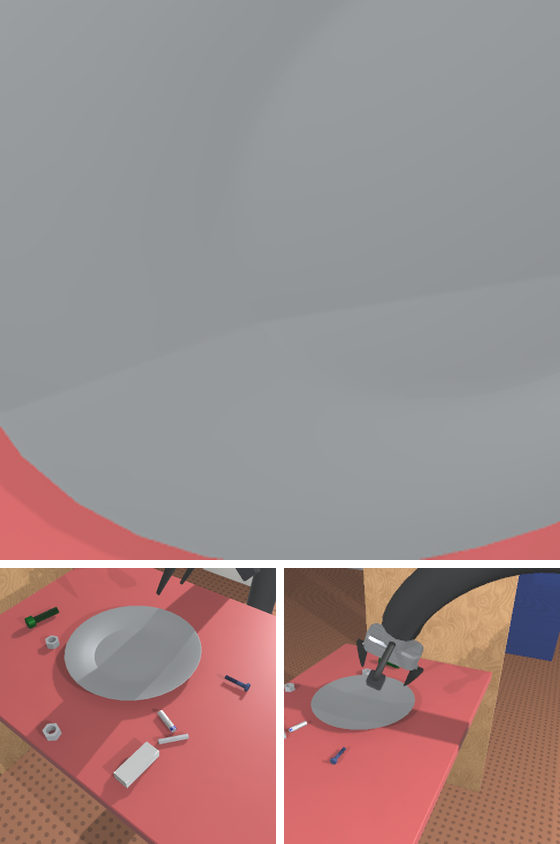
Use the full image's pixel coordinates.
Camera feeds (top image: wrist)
The plate at pixel column 502, row 84 and pixel column 495, row 195: distance? [centimetres] No need to be exact.
Answer:
Roughly 3 cm
Pixel column 193, row 172 and pixel column 21, row 506: distance? [centimetres] No need to be exact.
Answer:
Roughly 12 cm
Give me the range from the camera to the plate at pixel column 502, row 84. [centimetres] No need to be exact.
Answer:
Roughly 21 cm
Say whether pixel column 193, row 172 sits closer to the lens than pixel column 21, row 506 does.
Answer:
Yes
